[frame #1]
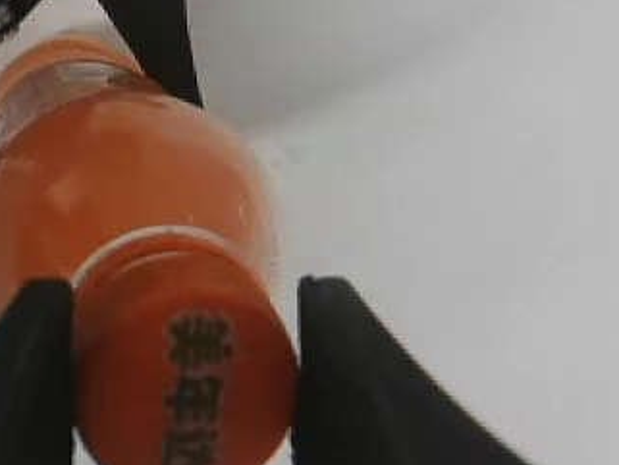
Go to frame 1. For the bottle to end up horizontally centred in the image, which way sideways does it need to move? Right
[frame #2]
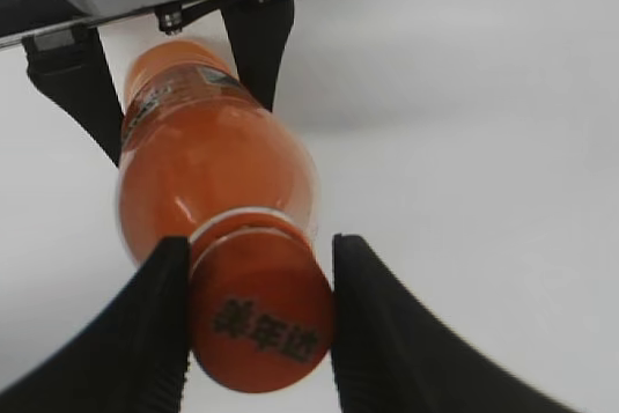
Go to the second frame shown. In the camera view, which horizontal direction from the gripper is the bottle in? Left
